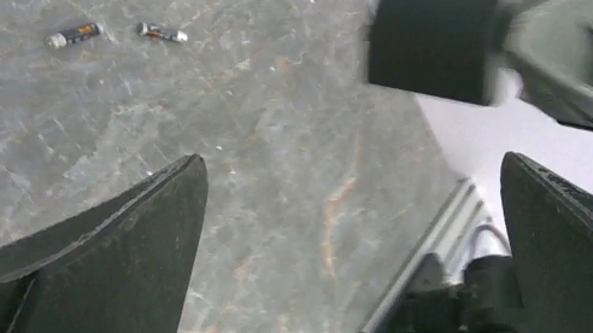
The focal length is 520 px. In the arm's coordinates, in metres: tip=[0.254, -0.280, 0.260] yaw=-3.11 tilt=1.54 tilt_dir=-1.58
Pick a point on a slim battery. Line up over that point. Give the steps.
Slim battery: pixel (68, 38)
Going straight down, the gripper lands at: (3, 315)
Gap right in the image: about -0.027 m, after correcting for the viewing angle (in raw pixels, the point is right of the landing spot)
Gap up in the image: about 0.177 m
Image right, in the arm's axes = (cos(yaw), sin(yaw)) = (cos(-3.11), sin(-3.11)) = (-1.000, -0.032)
Image up, in the arm's axes = (-sin(yaw), cos(yaw)) = (0.032, -1.000)
Move = gap right * image right + gap up * image up = -0.027 * (-1.000, -0.032) + 0.177 * (0.032, -1.000) = (0.033, -0.176) m
Goal = tip + move = (0.254, -0.280) + (0.033, -0.176) = (0.287, -0.456) m
Length of the move = sqrt(0.033^2 + (-0.176)^2) = 0.179 m
Already lined up (within 0.02 m)? 0.179 >= 0.02, so no
